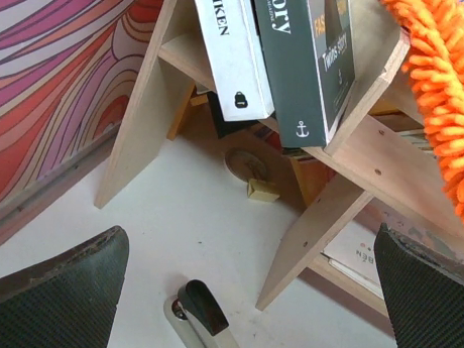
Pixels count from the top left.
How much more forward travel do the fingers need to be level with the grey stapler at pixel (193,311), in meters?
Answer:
0.09 m
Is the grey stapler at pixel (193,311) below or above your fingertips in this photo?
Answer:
below
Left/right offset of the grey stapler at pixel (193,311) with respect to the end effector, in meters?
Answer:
0.07 m left
